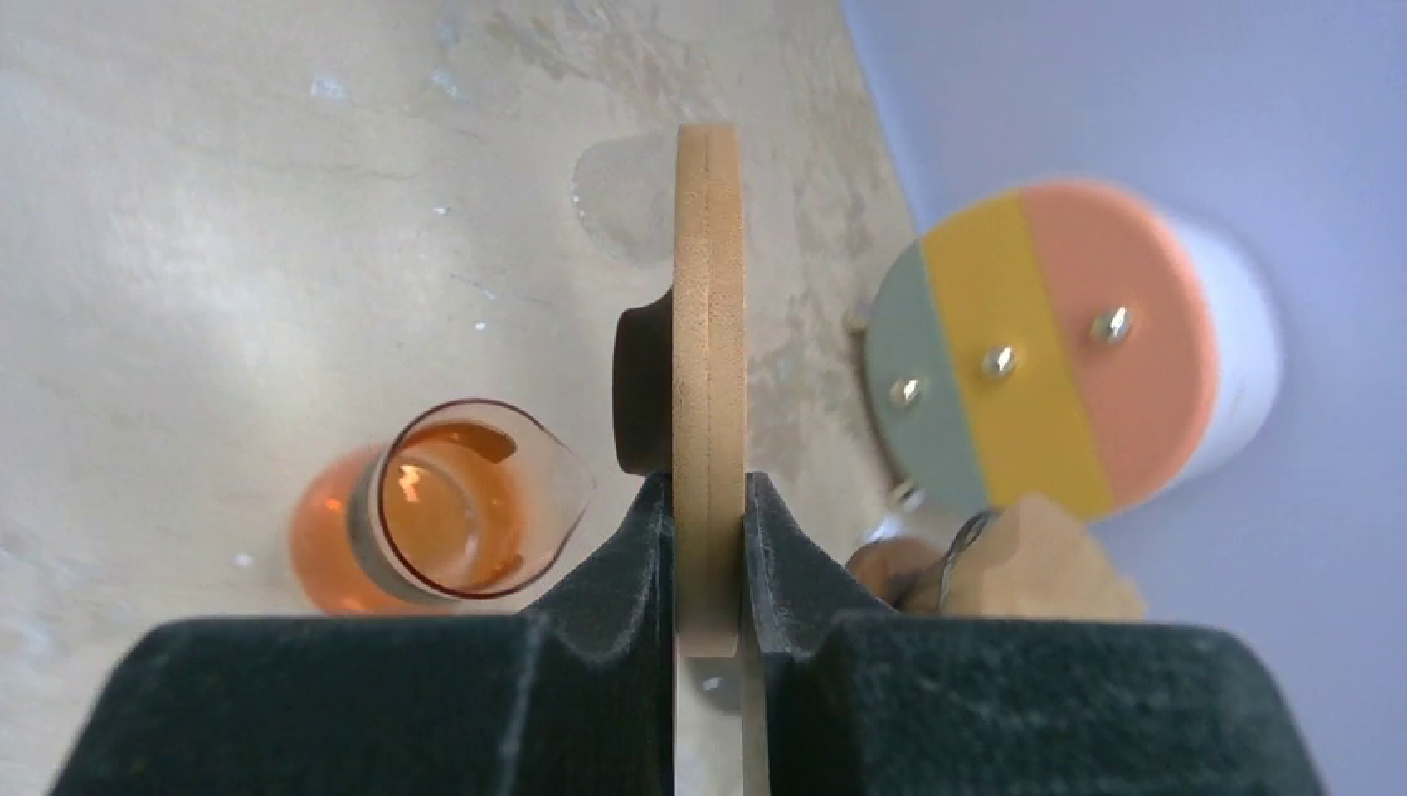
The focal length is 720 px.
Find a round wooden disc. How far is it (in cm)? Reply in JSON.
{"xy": [710, 310], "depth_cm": 11.3}
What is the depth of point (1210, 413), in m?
0.41
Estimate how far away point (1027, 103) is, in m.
0.64
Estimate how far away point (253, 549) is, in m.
0.32
